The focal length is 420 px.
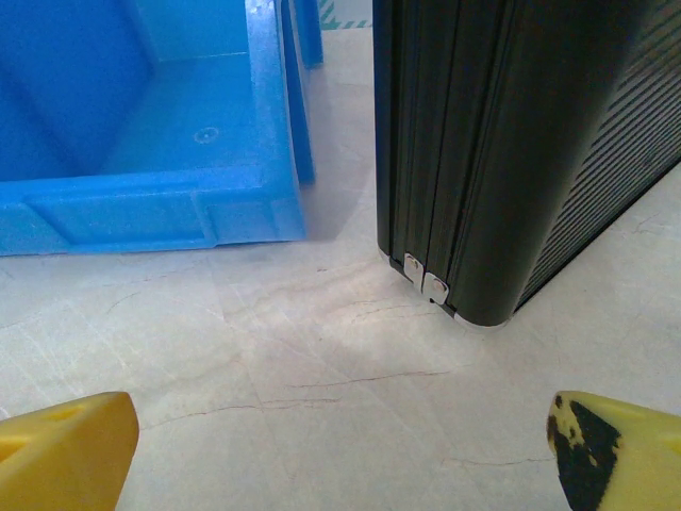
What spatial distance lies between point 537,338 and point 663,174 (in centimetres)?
12.2

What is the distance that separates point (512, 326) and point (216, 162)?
19.0 centimetres

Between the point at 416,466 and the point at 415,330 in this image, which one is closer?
the point at 416,466

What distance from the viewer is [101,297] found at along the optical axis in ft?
0.667

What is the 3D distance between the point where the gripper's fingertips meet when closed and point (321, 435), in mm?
69

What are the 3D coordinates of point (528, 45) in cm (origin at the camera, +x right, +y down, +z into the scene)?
(3.7, -4.1, 8.1)

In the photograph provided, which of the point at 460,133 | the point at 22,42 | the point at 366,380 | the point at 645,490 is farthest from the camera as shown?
the point at 22,42

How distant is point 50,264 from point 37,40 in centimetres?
11.4

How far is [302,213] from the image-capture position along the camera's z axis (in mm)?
173

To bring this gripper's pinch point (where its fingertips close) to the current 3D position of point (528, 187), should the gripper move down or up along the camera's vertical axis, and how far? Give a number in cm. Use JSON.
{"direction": "up", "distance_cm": 5.2}

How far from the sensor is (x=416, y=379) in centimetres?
16.4

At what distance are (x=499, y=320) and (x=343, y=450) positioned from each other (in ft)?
0.242

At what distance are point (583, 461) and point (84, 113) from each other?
0.921ft

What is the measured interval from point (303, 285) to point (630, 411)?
0.139m

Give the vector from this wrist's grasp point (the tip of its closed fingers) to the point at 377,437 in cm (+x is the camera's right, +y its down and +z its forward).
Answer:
(1.4, 3.1, 5.9)

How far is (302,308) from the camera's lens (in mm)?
189

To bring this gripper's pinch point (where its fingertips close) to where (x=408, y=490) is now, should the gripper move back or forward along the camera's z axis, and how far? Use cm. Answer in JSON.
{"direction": "forward", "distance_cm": 4.8}

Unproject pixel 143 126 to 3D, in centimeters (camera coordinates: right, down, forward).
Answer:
(-13.4, -9.1, 28.9)

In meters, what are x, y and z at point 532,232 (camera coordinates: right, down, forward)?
(0.054, -0.007, 0.115)

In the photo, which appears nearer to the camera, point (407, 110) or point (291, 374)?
point (407, 110)

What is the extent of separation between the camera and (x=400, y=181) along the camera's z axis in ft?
0.462

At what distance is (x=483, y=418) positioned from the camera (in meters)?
0.153

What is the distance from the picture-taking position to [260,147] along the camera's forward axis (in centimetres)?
15.4

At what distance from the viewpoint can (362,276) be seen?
0.647ft

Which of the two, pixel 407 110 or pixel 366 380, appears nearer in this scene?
pixel 407 110

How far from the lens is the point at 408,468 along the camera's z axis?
5.70 inches

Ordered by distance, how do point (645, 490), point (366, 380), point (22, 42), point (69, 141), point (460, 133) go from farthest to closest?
1. point (69, 141)
2. point (22, 42)
3. point (366, 380)
4. point (460, 133)
5. point (645, 490)
